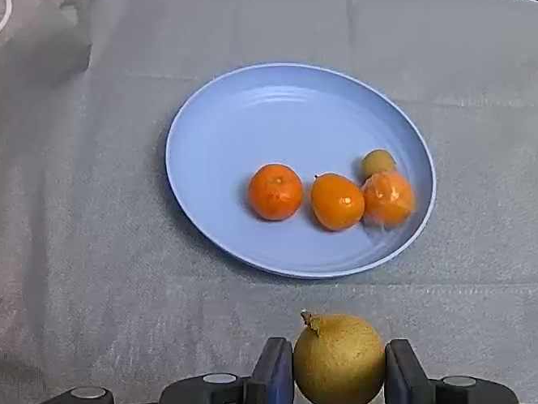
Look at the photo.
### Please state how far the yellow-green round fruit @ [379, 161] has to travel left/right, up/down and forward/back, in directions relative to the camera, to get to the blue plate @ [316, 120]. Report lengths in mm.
left by 48mm, then up by 34mm, then forward by 29mm

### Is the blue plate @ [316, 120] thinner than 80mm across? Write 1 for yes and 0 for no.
0

